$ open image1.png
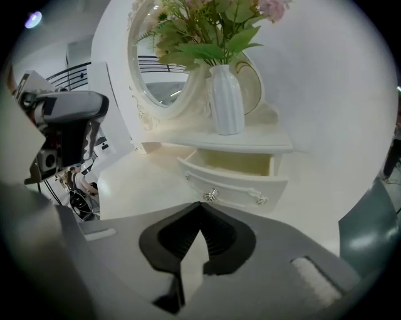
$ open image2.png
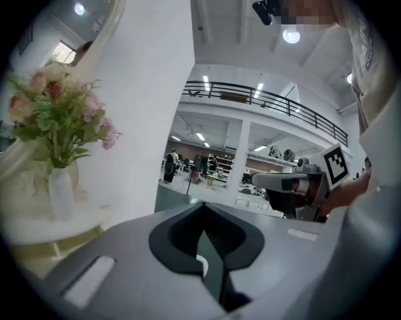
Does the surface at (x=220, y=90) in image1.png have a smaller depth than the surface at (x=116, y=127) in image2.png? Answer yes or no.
Yes.

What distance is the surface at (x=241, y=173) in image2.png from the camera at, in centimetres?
216.6

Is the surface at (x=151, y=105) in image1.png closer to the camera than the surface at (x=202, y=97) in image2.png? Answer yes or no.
Yes.

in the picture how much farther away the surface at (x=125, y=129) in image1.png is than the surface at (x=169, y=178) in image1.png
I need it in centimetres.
72.4

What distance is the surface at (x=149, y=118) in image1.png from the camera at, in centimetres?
49.7

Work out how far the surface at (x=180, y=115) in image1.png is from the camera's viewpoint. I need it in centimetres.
35.8

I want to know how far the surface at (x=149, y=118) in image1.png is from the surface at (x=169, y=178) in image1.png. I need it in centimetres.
42.4

